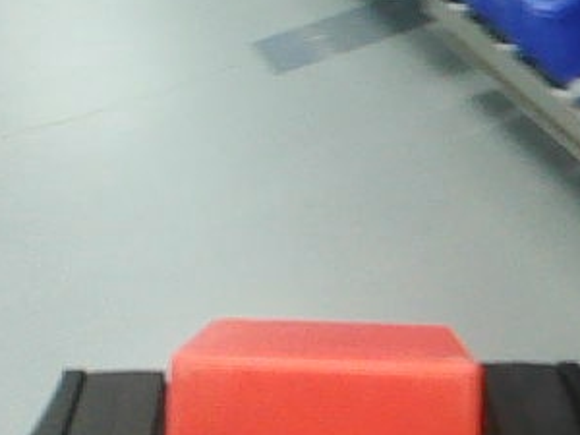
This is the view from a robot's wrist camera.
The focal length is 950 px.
Input: how far away is the point at (356,202) from the camera in this shot
Output: about 150 cm
Input: Quick check: how far is the point at (323,395) from the point at (215,169)?
Output: about 152 cm
Input: From this vantage point, how far off is the point at (577,238)?
Output: about 137 cm
Input: From where this photo was taken, how far away is the point at (213,190)?
Output: about 158 cm
Input: How far is the point at (348,39) from where the picture was taken?
Output: about 180 cm
Input: Estimate depth: the point at (215,169).
Output: about 162 cm
